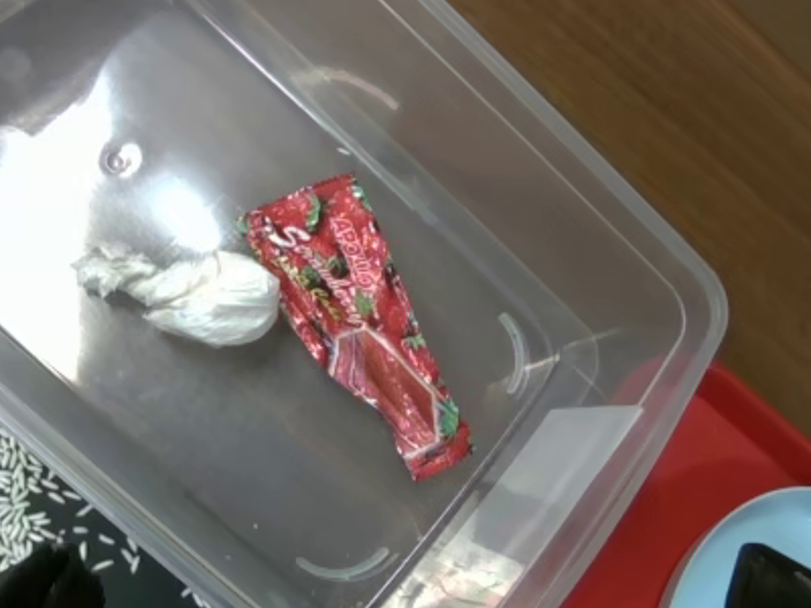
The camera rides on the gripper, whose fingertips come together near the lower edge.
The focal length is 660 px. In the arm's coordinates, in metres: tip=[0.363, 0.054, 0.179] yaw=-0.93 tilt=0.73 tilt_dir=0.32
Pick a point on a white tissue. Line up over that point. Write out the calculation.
White tissue: at (207, 296)
Going straight down, the gripper lands at: (287, 528)
Gap right in the image ~ -0.037 m
Gap up in the image ~ 0.085 m
Image right, in the arm's axes = (cos(yaw), sin(yaw)) = (cos(-0.93), sin(-0.93)) = (0.598, -0.802)
Image up, in the arm's axes = (-sin(yaw), cos(yaw)) = (0.802, 0.598)
Move = gap right * image right + gap up * image up = -0.037 * (0.598, -0.802) + 0.085 * (0.802, 0.598) = (0.046, 0.081) m
Goal = tip + move = (0.363, 0.054) + (0.046, 0.081) = (0.409, 0.135) m
Length of the move = sqrt(0.046**2 + 0.081**2) = 0.093 m
Lined up before moving (within 0.02 m)? 0.093 >= 0.02, so no
